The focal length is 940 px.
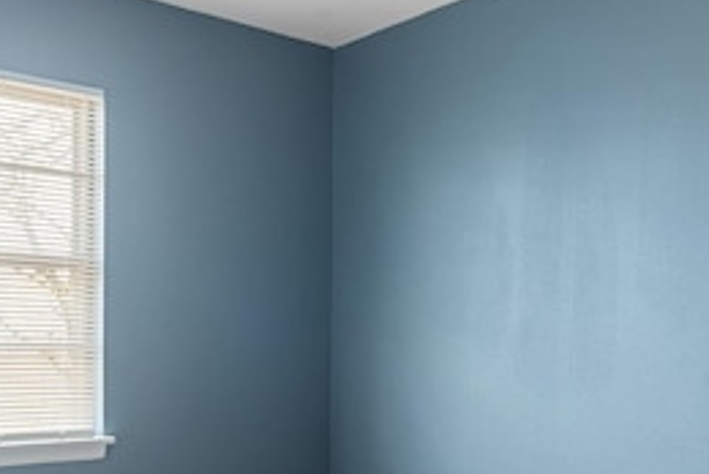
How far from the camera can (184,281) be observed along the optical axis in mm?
3860

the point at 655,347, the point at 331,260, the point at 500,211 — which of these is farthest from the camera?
the point at 331,260

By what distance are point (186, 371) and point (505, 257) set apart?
138 cm

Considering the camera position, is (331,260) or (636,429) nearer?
(636,429)

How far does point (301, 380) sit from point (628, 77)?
6.26ft

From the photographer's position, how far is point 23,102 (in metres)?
3.52

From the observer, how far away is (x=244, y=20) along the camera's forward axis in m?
4.11

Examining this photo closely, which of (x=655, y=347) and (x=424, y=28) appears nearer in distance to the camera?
(x=655, y=347)

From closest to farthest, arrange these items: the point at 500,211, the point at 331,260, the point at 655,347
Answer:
the point at 655,347 < the point at 500,211 < the point at 331,260

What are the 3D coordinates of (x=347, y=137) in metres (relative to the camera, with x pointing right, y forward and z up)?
(-0.03, 4.36, 0.44)

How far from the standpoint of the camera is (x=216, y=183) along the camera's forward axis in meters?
4.00

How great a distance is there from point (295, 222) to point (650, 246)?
1684 millimetres

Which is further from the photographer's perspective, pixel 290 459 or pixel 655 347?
pixel 290 459

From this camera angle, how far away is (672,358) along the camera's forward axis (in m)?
3.01

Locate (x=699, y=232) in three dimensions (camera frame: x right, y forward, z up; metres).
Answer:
(1.08, 2.99, 0.00)

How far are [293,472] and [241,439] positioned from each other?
0.33 m

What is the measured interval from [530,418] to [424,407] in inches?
21.9

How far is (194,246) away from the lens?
390cm

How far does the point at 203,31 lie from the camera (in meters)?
4.02

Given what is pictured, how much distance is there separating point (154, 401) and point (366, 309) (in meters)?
1.04

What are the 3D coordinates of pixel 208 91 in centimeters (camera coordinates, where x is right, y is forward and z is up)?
(-61, 401, 60)

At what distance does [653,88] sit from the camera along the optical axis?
317 cm

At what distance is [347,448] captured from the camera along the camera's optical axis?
13.8ft
